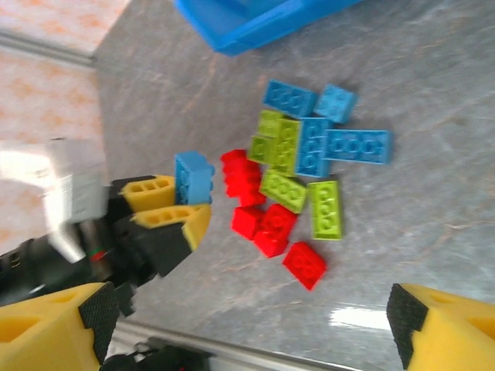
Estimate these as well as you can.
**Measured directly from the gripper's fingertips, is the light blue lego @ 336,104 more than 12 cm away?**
Yes

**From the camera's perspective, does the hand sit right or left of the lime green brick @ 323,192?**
Left

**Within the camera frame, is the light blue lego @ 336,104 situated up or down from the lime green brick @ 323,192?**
Up

